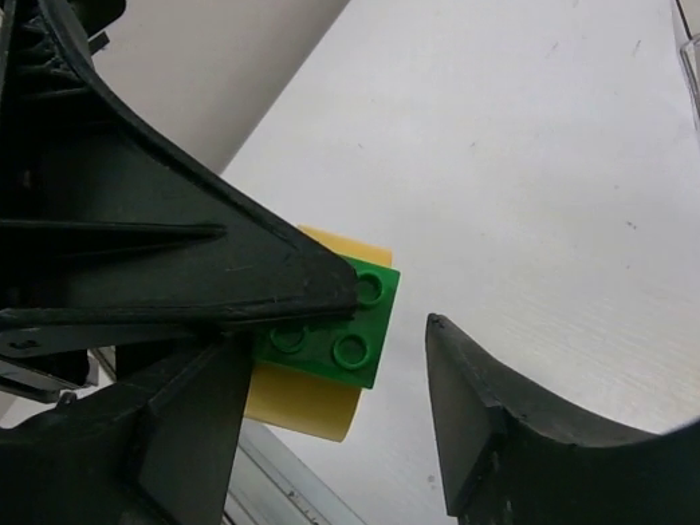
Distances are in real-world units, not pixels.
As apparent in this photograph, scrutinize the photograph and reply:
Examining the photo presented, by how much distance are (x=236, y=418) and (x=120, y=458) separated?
0.064 m

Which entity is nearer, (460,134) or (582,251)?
(582,251)

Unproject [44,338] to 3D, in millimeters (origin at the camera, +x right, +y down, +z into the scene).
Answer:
(-65, 16, 113)

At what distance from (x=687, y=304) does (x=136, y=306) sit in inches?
11.14

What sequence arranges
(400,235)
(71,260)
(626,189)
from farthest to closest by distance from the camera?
(400,235) → (626,189) → (71,260)

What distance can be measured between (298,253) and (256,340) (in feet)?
0.088

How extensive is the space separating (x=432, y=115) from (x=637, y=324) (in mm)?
258

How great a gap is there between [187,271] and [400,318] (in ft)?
0.877

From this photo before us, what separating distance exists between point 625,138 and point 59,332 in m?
0.358

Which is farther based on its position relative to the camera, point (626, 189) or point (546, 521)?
point (626, 189)

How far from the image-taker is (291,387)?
14.3 cm

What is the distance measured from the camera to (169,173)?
0.437 feet

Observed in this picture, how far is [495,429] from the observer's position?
75 millimetres

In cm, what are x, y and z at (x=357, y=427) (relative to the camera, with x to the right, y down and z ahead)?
(0.5, 11.1, 35.4)

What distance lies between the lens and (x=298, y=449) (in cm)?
37.1

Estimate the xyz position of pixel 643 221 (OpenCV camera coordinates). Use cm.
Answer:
(17.9, -2.5, 31.6)

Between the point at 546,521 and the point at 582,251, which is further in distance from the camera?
the point at 582,251

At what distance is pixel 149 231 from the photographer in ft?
0.404

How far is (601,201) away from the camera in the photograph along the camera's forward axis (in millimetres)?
338

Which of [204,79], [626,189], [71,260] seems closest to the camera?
[71,260]

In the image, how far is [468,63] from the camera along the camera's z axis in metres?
0.476

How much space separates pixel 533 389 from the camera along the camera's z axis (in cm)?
9.2

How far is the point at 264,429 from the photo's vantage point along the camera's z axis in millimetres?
399
